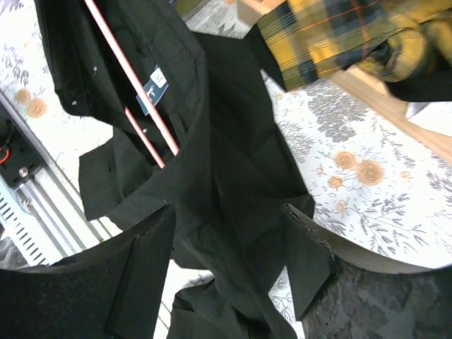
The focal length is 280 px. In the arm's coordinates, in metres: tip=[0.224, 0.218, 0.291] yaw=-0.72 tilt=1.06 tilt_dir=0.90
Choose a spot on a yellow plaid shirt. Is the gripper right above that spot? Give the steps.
Yellow plaid shirt: pixel (397, 39)
Where the gripper would land: (229, 209)
Offset right in the image: about 0.201 m
Offset up in the image: about 0.223 m
Image right, in the arm's axes = (cos(yaw), sin(yaw)) = (cos(-0.72), sin(-0.72)) = (0.752, -0.659)
Image up, in the arm's axes = (-sin(yaw), cos(yaw)) = (0.659, 0.752)
Move = offset right * image right + offset up * image up = 0.201 * (0.752, -0.659) + 0.223 * (0.659, 0.752) = (0.298, 0.035) m
Goal = tip + move = (0.224, 0.218) + (0.298, 0.035) = (0.522, 0.253) m
Length of the move = sqrt(0.298^2 + 0.035^2) = 0.300 m
Lined up (within 0.02 m)? 0.300 >= 0.02, so no
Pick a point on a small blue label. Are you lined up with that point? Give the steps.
Small blue label: pixel (156, 87)
Where the gripper would land: (229, 209)
Offset right in the image: about -0.048 m
Offset up in the image: about 0.079 m
Image right, in the arm's axes = (cos(yaw), sin(yaw)) = (cos(-0.72), sin(-0.72)) = (0.752, -0.659)
Image up, in the arm's axes = (-sin(yaw), cos(yaw)) = (0.659, 0.752)
Move = offset right * image right + offset up * image up = -0.048 * (0.752, -0.659) + 0.079 * (0.659, 0.752) = (0.016, 0.091) m
Goal = tip + move = (0.224, 0.218) + (0.016, 0.091) = (0.240, 0.309) m
Length of the move = sqrt(0.016^2 + 0.091^2) = 0.092 m
Lined up (within 0.02 m)? 0.092 >= 0.02, so no
